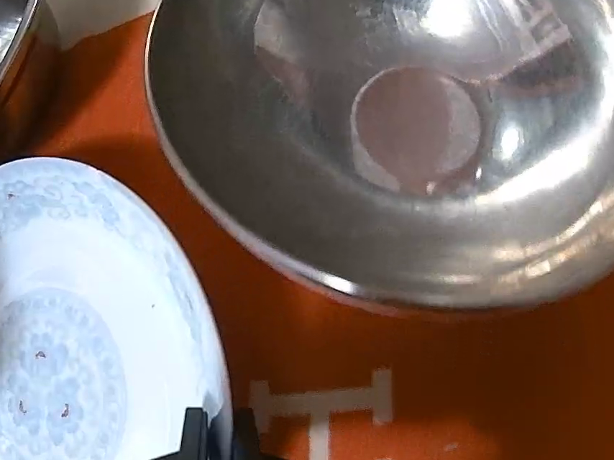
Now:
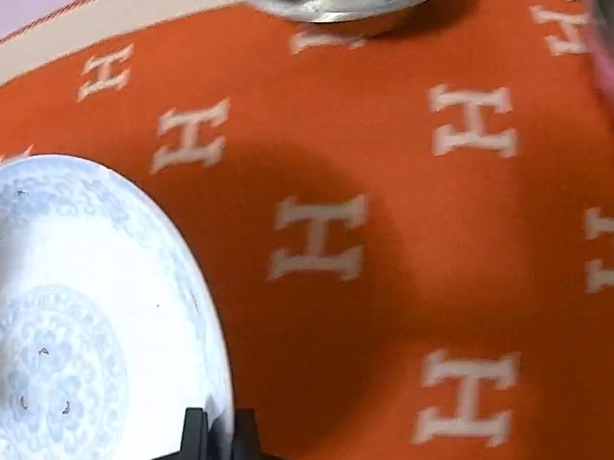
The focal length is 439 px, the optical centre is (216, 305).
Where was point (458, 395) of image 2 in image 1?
out of view
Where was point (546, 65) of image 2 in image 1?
hidden
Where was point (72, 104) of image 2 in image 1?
out of view
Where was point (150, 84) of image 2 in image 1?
out of view
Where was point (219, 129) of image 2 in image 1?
out of view
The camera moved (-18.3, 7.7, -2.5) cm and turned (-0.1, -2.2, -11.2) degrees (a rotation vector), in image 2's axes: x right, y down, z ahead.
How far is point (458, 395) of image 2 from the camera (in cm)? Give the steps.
In image 1: out of view, so can't triangulate
Estimated depth ≈ 18.3 cm
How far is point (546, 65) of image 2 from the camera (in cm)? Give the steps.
In image 1: hidden, so can't triangulate
Estimated depth ≈ 17.8 cm
